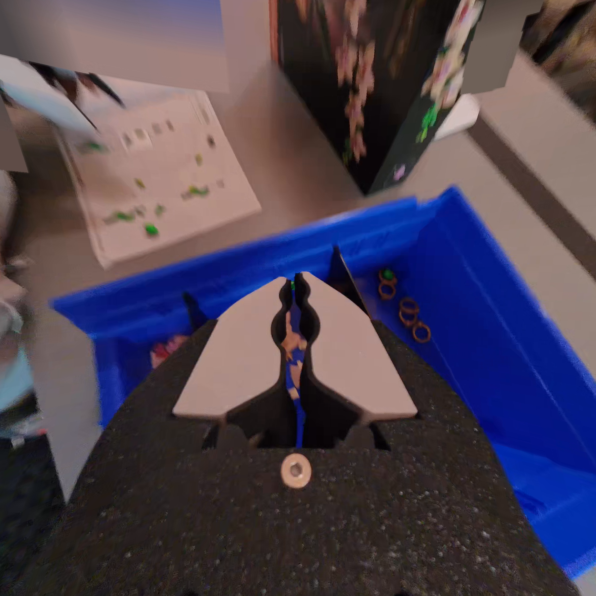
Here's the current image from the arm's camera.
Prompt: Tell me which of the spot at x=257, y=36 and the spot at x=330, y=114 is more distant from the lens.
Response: spot at x=257, y=36

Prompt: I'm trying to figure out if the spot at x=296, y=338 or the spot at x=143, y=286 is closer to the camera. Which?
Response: spot at x=143, y=286

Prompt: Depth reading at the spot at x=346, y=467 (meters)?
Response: 0.050

